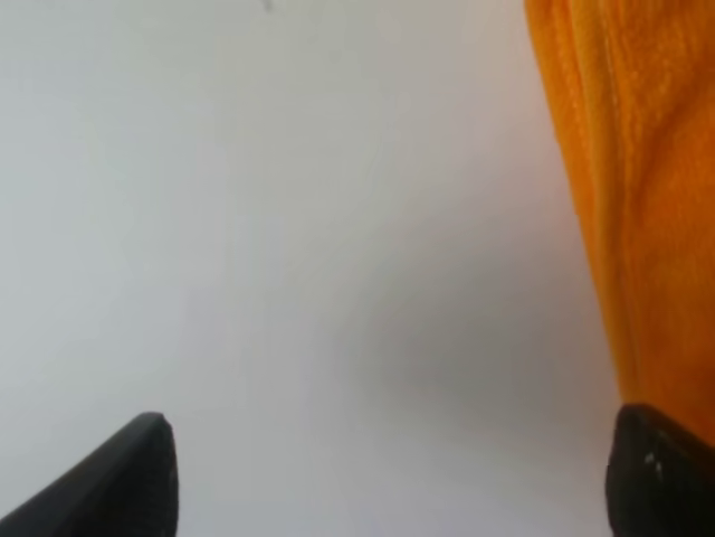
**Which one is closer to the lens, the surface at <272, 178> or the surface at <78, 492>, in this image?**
the surface at <78, 492>

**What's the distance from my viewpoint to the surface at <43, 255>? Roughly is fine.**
17 cm

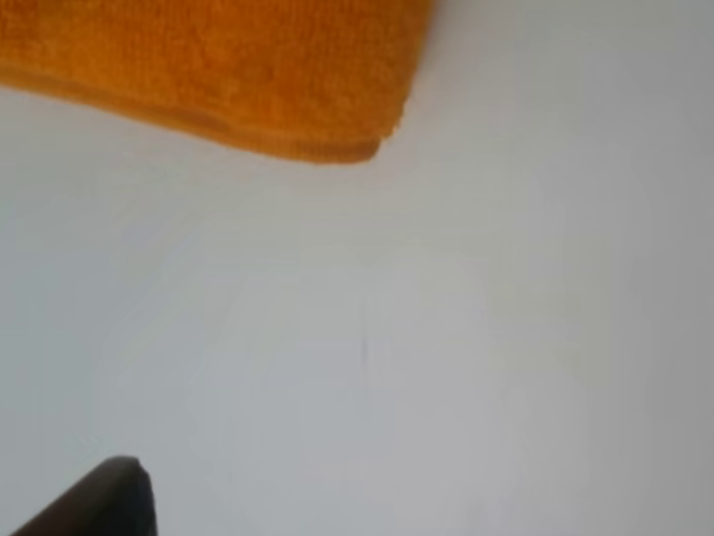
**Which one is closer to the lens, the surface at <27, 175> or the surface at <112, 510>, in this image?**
the surface at <112, 510>

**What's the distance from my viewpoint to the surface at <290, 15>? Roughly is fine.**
16 cm

